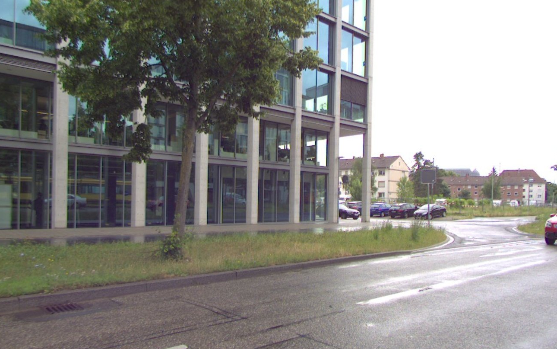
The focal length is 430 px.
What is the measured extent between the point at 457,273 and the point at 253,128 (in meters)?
18.0

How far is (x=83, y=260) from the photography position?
936 cm

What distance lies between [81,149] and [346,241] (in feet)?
44.8

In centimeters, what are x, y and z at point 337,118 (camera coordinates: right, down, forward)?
(418, -386, 3154)

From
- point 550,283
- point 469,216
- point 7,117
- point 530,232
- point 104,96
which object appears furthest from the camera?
point 469,216

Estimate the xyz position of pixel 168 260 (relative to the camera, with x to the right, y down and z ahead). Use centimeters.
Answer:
(-243, 184, 923)

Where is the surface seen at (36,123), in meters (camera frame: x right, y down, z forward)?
(-12.02, -2.46, 20.66)

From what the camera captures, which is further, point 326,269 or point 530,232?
point 530,232

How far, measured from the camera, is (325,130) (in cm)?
3385

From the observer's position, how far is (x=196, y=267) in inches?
334

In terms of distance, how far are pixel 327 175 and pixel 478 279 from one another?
2519 cm

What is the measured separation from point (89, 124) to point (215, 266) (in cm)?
507

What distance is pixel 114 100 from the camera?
1142 cm

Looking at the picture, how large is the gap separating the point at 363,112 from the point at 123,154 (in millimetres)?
25679

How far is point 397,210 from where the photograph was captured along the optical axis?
44.8 m

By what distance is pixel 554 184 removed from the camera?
31603 mm

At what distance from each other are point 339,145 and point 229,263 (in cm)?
2351

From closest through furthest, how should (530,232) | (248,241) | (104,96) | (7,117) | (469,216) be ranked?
(104,96) < (248,241) < (530,232) < (7,117) < (469,216)

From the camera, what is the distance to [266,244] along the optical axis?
1353 centimetres

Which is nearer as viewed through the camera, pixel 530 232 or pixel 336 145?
pixel 530 232

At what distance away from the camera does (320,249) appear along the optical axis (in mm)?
12002

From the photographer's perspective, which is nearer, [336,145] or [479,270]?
[479,270]

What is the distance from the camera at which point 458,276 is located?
8.95m
